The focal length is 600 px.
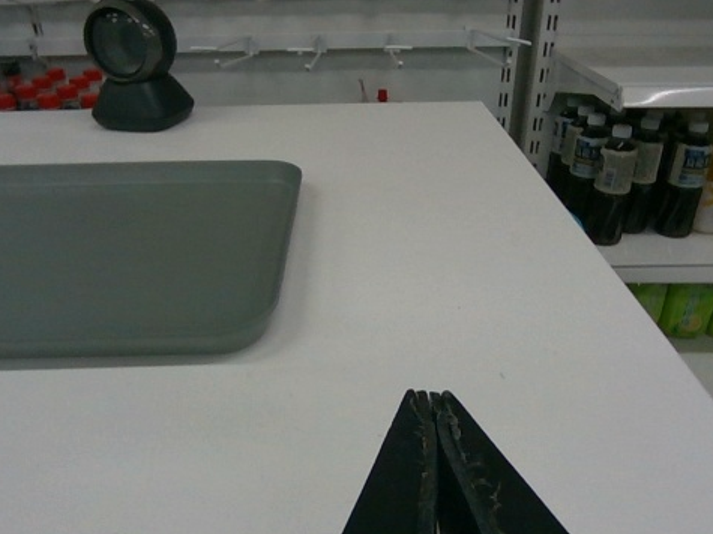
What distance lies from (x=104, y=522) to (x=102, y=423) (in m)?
0.057

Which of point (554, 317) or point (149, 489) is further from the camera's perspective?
point (554, 317)

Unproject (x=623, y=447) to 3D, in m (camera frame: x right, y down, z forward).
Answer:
(0.117, 0.079, 0.259)

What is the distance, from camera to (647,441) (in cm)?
26.1

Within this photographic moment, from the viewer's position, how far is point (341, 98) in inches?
47.28

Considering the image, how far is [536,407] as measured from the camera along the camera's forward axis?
282mm

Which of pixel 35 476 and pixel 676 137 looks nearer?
pixel 35 476

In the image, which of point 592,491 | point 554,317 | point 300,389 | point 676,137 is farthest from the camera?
point 676,137

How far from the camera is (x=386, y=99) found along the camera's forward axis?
1152 mm

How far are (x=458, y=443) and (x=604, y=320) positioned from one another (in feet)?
0.950

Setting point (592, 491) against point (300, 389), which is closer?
point (592, 491)

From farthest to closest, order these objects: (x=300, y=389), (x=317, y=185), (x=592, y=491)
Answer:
(x=317, y=185)
(x=300, y=389)
(x=592, y=491)

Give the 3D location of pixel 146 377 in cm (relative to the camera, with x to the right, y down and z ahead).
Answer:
(-10.6, 5.5, 30.3)

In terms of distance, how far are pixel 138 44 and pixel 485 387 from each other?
53.7cm

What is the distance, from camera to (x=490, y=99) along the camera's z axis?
1216 mm

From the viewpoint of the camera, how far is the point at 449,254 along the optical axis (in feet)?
1.359

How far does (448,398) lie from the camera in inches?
3.73

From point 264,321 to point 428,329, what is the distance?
9.1cm

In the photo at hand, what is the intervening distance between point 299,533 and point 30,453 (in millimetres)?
127

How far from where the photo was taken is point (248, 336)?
1.029 feet

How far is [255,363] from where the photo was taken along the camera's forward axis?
1.021 feet

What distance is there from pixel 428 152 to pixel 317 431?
0.390 m

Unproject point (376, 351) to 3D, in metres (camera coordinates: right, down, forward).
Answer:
(0.010, 0.045, 0.320)
